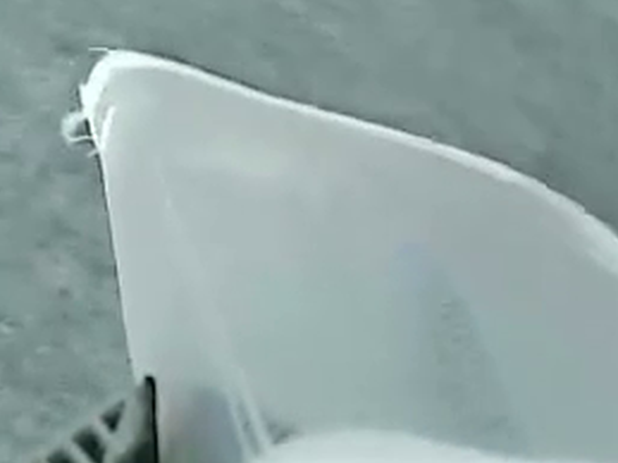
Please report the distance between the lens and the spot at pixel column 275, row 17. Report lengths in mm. About 333 mm.
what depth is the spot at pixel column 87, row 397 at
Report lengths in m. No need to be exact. About 0.28 m.
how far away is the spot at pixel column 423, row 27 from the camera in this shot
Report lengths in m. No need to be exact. About 0.34 m.
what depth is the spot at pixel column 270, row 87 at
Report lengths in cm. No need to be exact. About 33 cm.
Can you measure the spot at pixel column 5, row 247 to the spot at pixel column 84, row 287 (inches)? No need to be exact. About 1 in.
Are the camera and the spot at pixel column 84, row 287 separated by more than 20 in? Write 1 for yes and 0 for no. 0
